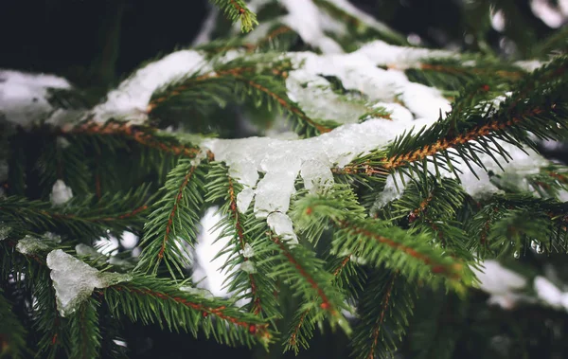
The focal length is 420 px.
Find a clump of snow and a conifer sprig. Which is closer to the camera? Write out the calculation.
Clump of snow: pixel (147, 84), depth ≈ 33.0 cm
Conifer sprig: pixel (186, 311), depth ≈ 21.2 cm
Comparison: 21.2 < 33.0
Closer to the camera: conifer sprig
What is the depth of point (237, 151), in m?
0.27
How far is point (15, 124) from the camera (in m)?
0.32
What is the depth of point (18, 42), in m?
0.40
